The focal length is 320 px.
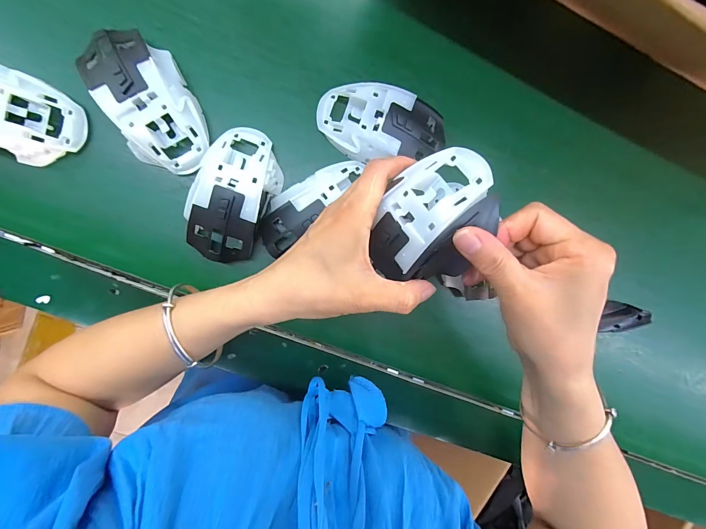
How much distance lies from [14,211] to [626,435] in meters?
0.666

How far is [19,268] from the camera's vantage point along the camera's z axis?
27.3cm

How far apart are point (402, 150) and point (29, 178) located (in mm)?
316

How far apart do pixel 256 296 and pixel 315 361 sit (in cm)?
13.2

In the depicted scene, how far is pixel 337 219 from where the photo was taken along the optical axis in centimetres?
20.7

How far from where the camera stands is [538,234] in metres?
0.193

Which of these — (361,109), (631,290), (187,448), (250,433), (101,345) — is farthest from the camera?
(631,290)

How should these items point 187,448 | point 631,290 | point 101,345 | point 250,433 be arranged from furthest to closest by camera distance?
point 631,290 → point 101,345 → point 250,433 → point 187,448

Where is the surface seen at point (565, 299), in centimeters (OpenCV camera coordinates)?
(12.0, 2.0, 18.2)

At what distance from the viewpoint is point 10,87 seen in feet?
0.785

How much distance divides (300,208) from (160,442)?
0.606 feet

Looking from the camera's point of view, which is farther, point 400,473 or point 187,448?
point 400,473

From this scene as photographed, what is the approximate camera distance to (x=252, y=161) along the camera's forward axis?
27.0cm

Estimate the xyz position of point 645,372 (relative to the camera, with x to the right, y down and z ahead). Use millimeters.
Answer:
(338, 125, 374)

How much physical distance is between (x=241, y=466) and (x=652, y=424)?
467 mm

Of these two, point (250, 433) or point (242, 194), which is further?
point (242, 194)

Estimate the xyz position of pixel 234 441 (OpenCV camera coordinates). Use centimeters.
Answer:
(-7.2, 10.7, 19.6)

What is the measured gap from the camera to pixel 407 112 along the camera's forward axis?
27.3 centimetres

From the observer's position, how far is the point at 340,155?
0.298m

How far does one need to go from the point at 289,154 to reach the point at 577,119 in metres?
0.288

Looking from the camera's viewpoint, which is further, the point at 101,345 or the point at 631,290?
the point at 631,290

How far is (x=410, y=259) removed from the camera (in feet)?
0.674

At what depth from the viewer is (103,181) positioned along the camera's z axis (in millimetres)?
281
